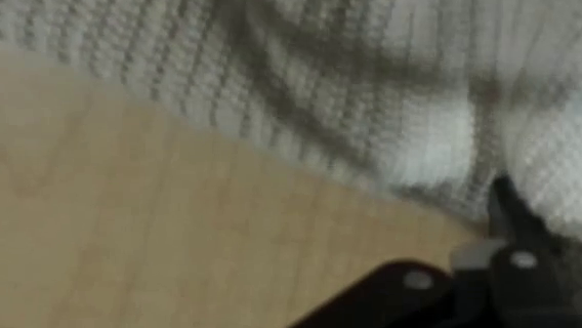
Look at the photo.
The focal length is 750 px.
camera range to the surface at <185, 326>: 192 mm
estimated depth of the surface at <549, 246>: 131 mm
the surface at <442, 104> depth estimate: 156 mm
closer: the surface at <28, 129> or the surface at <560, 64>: The surface at <560, 64>
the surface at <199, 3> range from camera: 162 mm
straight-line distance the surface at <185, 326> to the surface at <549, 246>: 97 mm
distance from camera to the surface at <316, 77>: 162 mm
